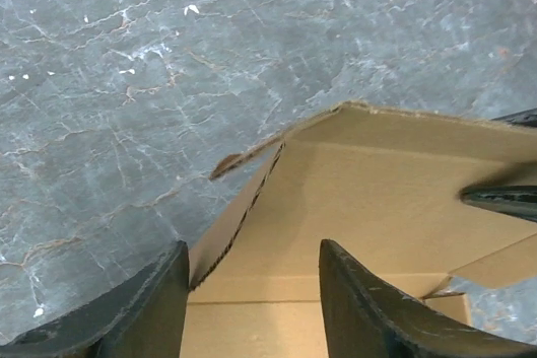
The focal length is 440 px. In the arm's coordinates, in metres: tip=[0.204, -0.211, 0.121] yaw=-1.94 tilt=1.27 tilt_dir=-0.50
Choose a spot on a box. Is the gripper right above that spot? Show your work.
Box: at (366, 170)
Going straight down, the gripper lands at: (175, 295)
Error right in the image ~ 0.028 m
Error up in the image ~ 0.023 m
Image right, in the arm's axes = (cos(yaw), sin(yaw)) = (cos(-1.94), sin(-1.94)) = (-0.361, -0.933)
Image up, in the arm's axes = (-sin(yaw), cos(yaw)) = (0.933, -0.361)
Move = error right * image right + error up * image up = 0.028 * (-0.361, -0.933) + 0.023 * (0.933, -0.361) = (0.011, -0.034) m
New position = tip + move = (0.204, -0.211) + (0.011, -0.034) = (0.215, -0.245) m
Distance to move = sqrt(0.011**2 + (-0.034)**2) = 0.036 m
Lined up (within 0.02 m)? 0.036 >= 0.02, so no
